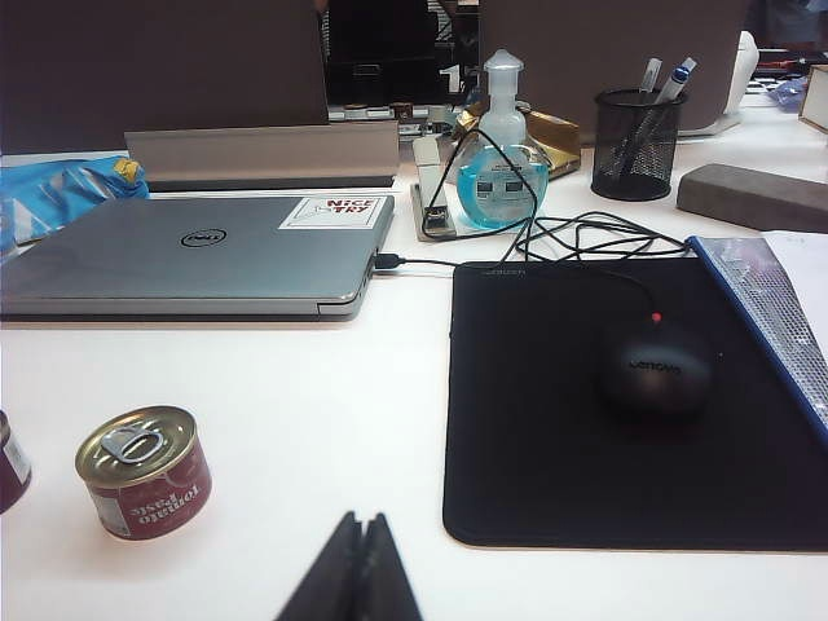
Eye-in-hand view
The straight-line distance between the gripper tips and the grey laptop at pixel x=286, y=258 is 42 cm.
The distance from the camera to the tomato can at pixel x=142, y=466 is 27 cm.
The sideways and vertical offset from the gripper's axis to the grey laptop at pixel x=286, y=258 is 11 cm left and 14 cm down.
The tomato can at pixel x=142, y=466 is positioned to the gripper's left.
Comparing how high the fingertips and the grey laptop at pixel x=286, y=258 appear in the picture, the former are lower.
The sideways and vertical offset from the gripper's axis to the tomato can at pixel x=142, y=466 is 12 cm left and 12 cm down.
